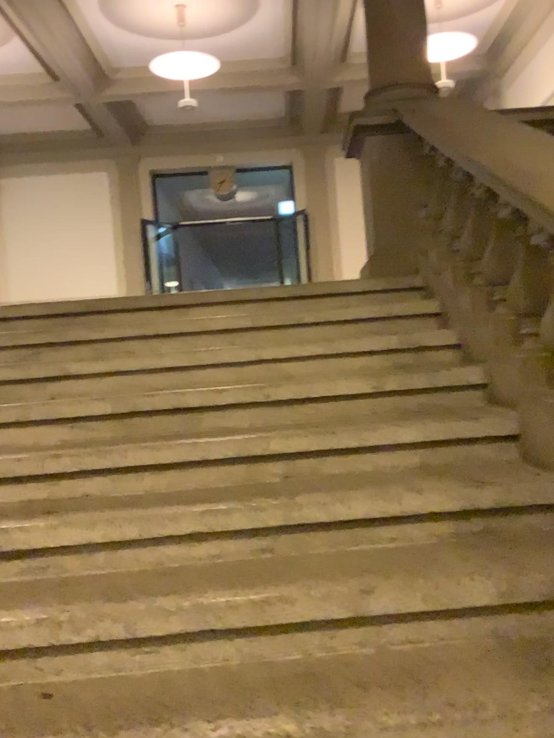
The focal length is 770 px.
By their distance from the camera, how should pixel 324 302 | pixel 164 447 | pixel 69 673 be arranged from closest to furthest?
pixel 69 673
pixel 164 447
pixel 324 302

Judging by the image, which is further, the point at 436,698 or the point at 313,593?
the point at 313,593

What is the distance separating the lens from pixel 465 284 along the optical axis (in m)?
3.18

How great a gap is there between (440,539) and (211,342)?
151cm

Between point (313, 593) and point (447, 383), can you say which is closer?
point (313, 593)

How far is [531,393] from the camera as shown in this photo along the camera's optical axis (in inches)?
94.8

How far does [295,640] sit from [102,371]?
1643mm

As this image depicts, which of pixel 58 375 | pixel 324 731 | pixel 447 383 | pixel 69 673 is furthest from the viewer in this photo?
pixel 58 375

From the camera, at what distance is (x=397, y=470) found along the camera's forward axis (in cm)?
231

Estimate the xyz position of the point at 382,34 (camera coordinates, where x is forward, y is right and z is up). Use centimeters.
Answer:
(424, 59, 187)

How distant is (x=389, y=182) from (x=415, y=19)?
105cm

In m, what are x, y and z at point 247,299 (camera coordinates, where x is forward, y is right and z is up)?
(3.64, -0.14, 0.33)

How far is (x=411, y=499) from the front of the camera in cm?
216

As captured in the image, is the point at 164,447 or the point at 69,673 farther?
the point at 164,447

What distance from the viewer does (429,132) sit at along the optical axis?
3387 mm

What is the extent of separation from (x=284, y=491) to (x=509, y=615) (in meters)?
0.74

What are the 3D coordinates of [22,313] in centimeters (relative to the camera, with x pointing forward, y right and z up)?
(389, -127, 28)

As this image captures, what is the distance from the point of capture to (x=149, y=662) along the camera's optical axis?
5.76ft

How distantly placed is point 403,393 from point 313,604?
45.6 inches

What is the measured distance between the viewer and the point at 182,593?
6.03 feet

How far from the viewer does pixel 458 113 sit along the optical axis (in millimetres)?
3309

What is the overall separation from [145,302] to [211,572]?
7.00 ft

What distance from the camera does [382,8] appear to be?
13.8 feet
